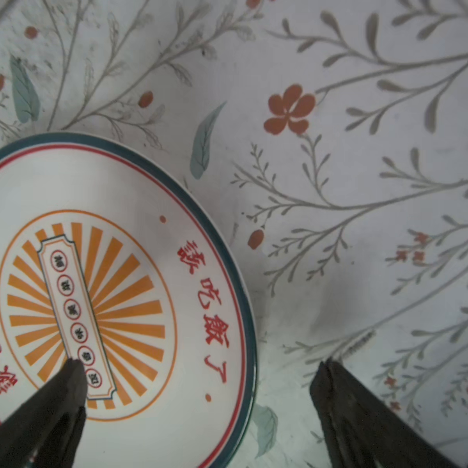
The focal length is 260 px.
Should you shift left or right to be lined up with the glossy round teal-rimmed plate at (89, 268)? My answer: left.
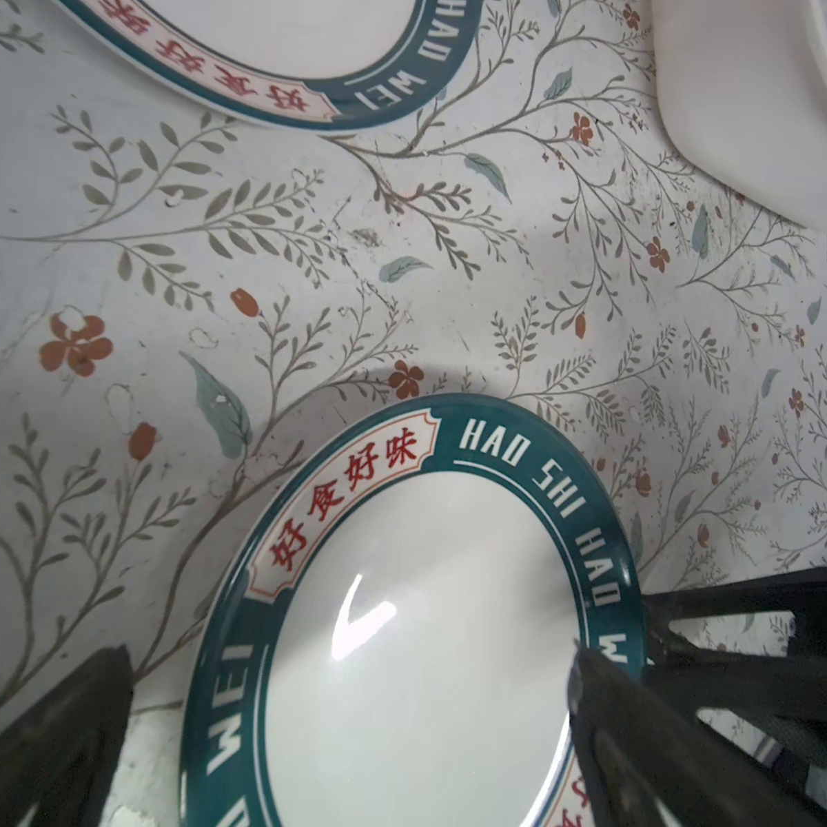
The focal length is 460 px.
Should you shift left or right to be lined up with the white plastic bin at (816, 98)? My answer: right.
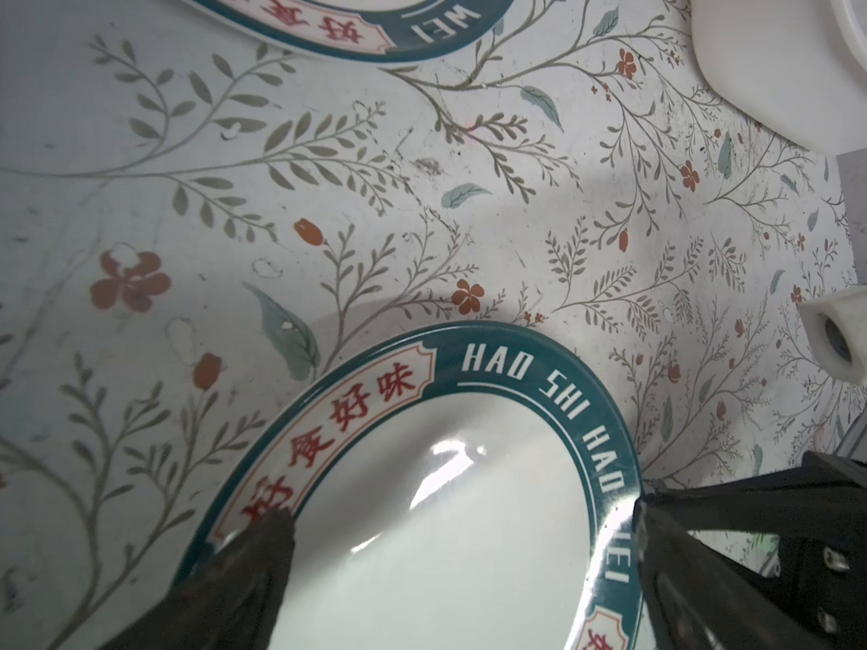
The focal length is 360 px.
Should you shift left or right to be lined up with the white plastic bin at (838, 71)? My answer: right.
